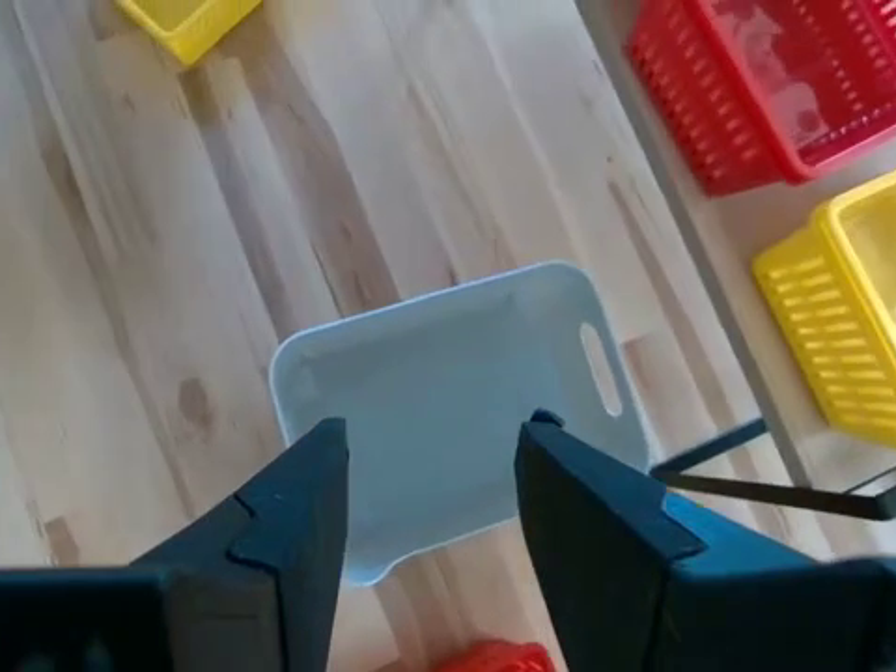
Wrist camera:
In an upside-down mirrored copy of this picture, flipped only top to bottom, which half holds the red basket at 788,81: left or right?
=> right
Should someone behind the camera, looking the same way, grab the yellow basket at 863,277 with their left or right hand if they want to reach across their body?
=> left
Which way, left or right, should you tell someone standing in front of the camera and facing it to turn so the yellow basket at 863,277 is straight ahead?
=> left
